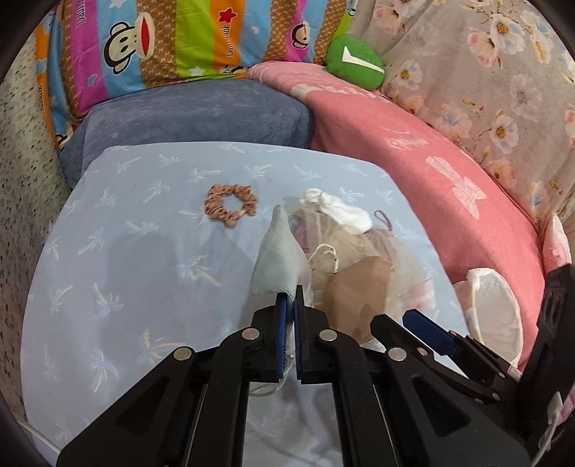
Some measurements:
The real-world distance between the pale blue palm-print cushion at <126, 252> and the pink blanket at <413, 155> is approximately 634 mm.
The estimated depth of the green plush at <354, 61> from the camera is 866 mm.
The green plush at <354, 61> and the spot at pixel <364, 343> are 1252 mm apart.
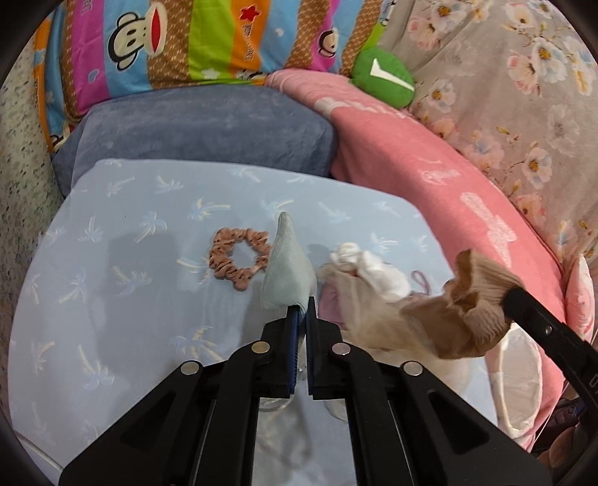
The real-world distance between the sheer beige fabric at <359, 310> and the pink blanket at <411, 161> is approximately 453 mm.
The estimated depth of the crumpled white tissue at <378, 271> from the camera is 220 mm.
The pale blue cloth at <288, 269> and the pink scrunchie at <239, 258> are 144 mm apart.
